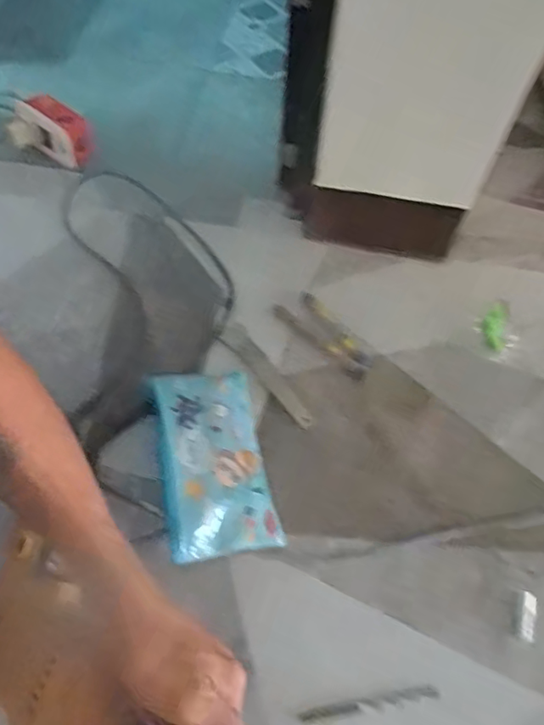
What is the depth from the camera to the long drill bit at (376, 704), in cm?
43.3
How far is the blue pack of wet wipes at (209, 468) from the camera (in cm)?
51.6
